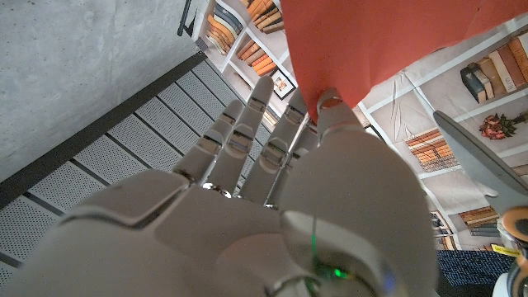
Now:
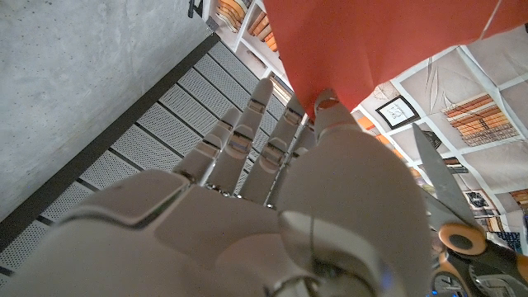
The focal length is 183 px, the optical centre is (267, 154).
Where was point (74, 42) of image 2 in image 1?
[51, 44]
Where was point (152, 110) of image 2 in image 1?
[126, 121]
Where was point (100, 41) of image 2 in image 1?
[80, 46]
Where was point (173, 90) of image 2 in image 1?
[152, 103]
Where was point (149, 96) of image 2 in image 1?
[125, 107]
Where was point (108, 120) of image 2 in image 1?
[74, 129]
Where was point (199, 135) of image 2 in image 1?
[176, 151]
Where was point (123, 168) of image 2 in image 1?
[86, 182]
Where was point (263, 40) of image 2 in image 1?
[250, 64]
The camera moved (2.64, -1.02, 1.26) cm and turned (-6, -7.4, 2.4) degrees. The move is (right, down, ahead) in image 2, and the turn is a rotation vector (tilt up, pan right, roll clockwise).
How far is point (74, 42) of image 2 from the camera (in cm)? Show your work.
In image 1: (51, 44)
Lens distortion: small, but non-square pixels can throw off triangulation
Estimated depth ≈ 58.0 cm
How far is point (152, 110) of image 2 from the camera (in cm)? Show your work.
In image 1: (126, 121)
Lens distortion: small
Corrected for the turn = (126, 121) rotated by (6, 7.4, -2.4) degrees = (156, 110)
Disparity in x = 156 − 152 = 4 px, too small to triangulate
Estimated depth ≈ 125.1 cm
